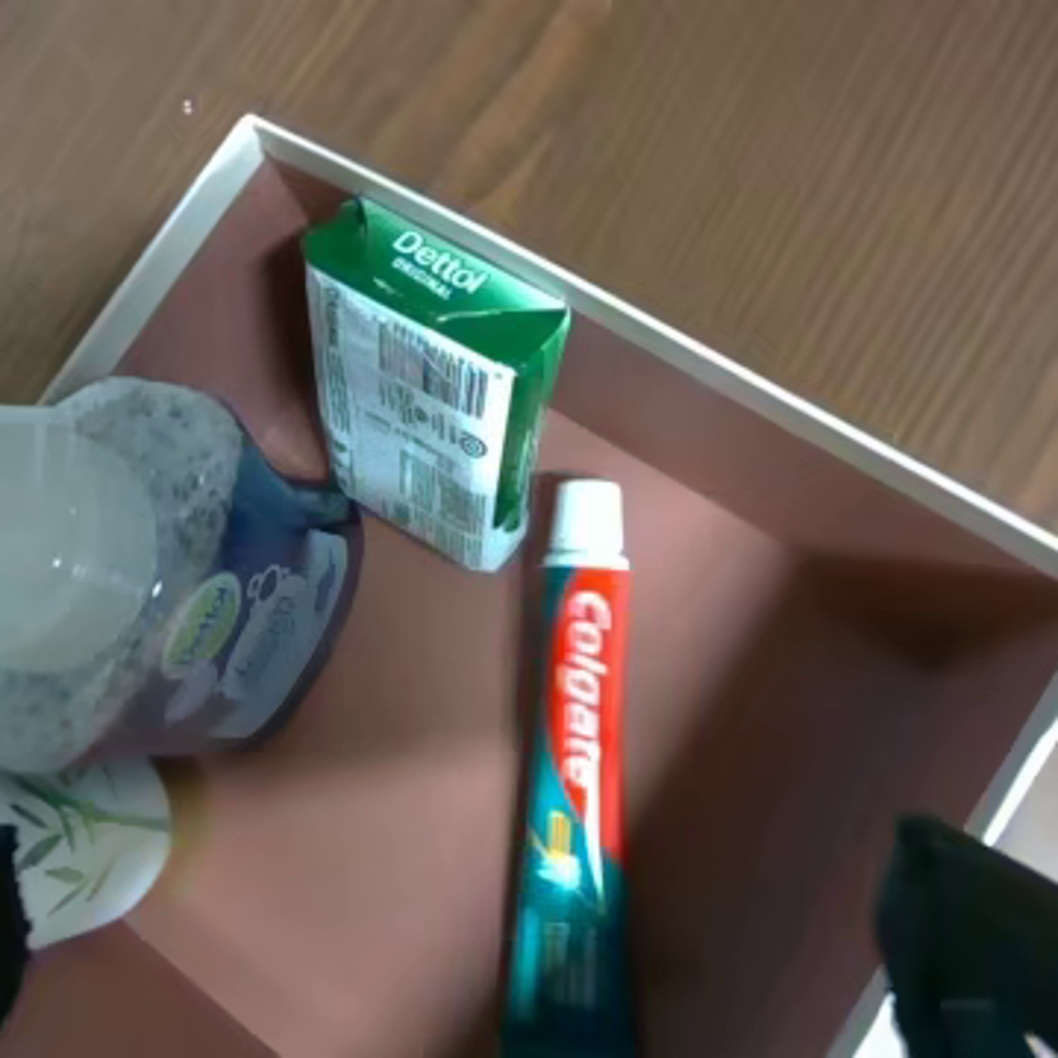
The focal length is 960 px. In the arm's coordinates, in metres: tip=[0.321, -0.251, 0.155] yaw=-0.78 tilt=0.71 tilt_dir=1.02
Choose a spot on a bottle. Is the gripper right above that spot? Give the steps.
Bottle: pixel (119, 574)
Going straight down, the gripper lands at: (537, 806)
Error right in the image ≈ -0.062 m
Error up in the image ≈ 0.040 m
Image right, in the arm's axes = (cos(yaw), sin(yaw)) = (cos(-0.78), sin(-0.78)) = (0.711, -0.703)
Image up, in the arm's axes = (-sin(yaw), cos(yaw)) = (0.703, 0.711)
Move = error right * image right + error up * image up = -0.062 * (0.711, -0.703) + 0.040 * (0.703, 0.711) = (-0.016, 0.072) m
New position = tip + move = (0.321, -0.251) + (-0.016, 0.072) = (0.305, -0.179) m
Distance to move = sqrt((-0.016)^2 + 0.072^2) = 0.074 m
Lined up (within 0.02 m)? 0.074 >= 0.02, so no
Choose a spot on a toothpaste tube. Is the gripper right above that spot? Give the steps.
Toothpaste tube: pixel (571, 983)
Going straight down, the gripper lands at: (537, 806)
Error right in the image ≈ 0.008 m
Error up in the image ≈ -0.040 m
Image right, in the arm's axes = (cos(yaw), sin(yaw)) = (cos(-0.78), sin(-0.78)) = (0.711, -0.703)
Image up, in the arm's axes = (-sin(yaw), cos(yaw)) = (0.703, 0.711)
Move = error right * image right + error up * image up = 0.008 * (0.711, -0.703) + (-0.040) * (0.703, 0.711) = (-0.022, -0.034) m
New position = tip + move = (0.321, -0.251) + (-0.022, -0.034) = (0.299, -0.285) m
Distance to move = sqrt((-0.022)^2 + (-0.034)^2) = 0.040 m
Lined up (within 0.02 m)? 0.040 >= 0.02, so no
